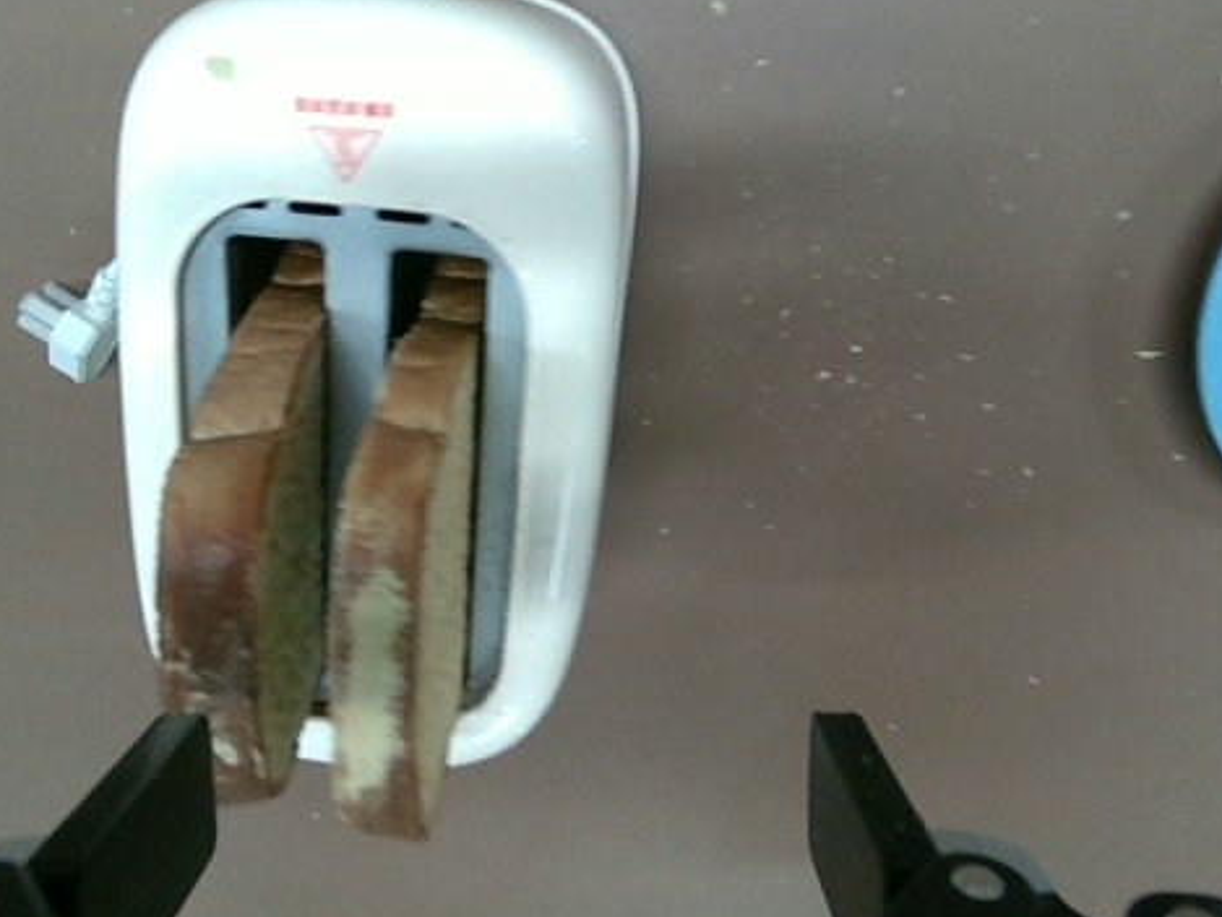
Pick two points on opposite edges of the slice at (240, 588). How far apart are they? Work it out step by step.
Real size ~ 11.0 cm
Edges: (237, 798), (246, 314)
Apparent size = sqrt((246 - 237)**2 + (798 - 314)**2) = 484 px
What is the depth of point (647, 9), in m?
0.382
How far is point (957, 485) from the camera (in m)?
0.439
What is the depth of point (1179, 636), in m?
0.458
